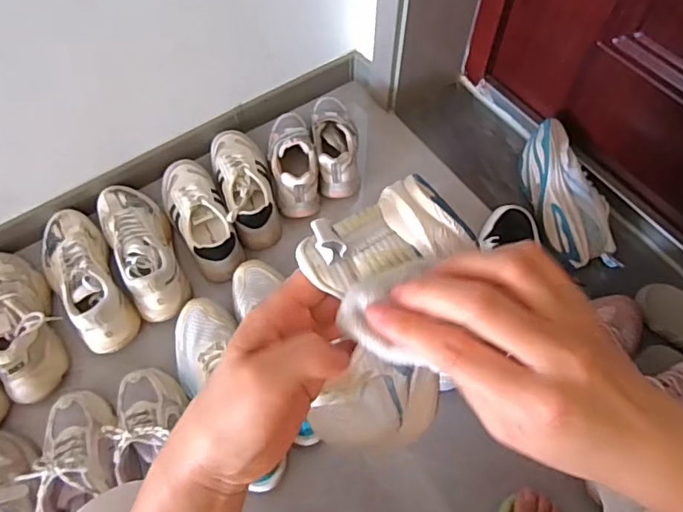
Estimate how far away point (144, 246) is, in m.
0.83
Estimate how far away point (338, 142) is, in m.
0.96
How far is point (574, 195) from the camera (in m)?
0.88
